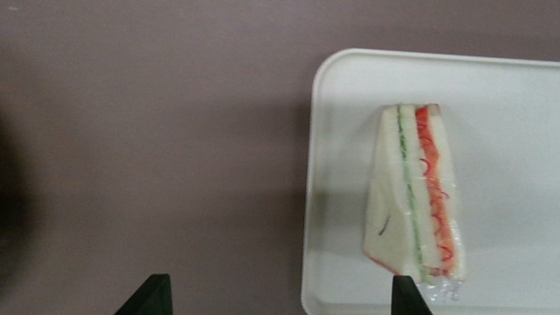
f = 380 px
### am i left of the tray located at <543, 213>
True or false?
true

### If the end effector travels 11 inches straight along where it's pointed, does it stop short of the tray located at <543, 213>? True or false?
false

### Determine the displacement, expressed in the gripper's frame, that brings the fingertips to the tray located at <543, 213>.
right by 9.2 inches, then down by 1.2 inches, then forward by 7.5 inches

